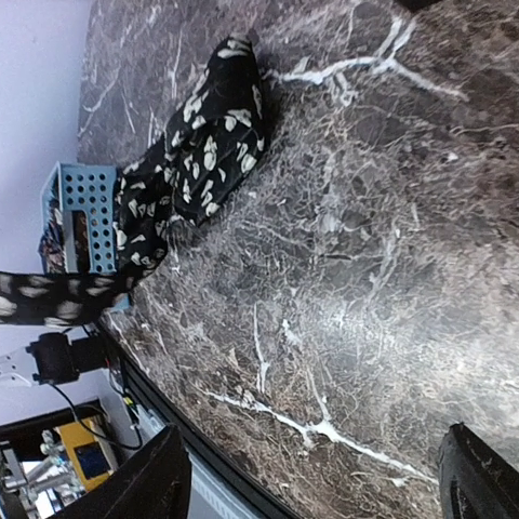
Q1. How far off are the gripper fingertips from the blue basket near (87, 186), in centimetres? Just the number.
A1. 44.7

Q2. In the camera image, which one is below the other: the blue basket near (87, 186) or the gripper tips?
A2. the gripper tips

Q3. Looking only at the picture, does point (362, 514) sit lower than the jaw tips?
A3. yes

